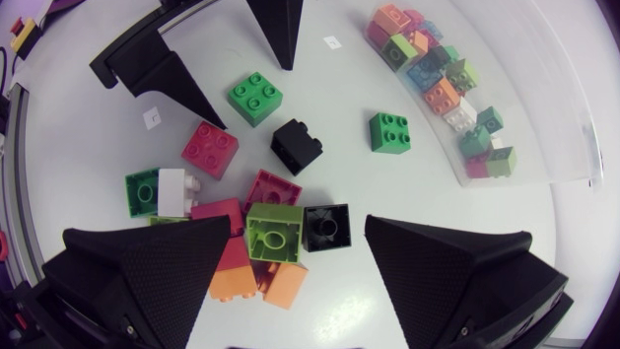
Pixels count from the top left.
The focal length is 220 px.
Q: From where the camera stands, is pixel x=328, y=17 or pixel x=367, y=294 closer?
A: pixel x=367, y=294
Q: From where the camera stands, is pixel x=218, y=75 or pixel x=289, y=30 closer?
A: pixel x=289, y=30
Q: From where the camera stands, is pixel x=312, y=78 or pixel x=220, y=245 closer?
A: pixel x=220, y=245
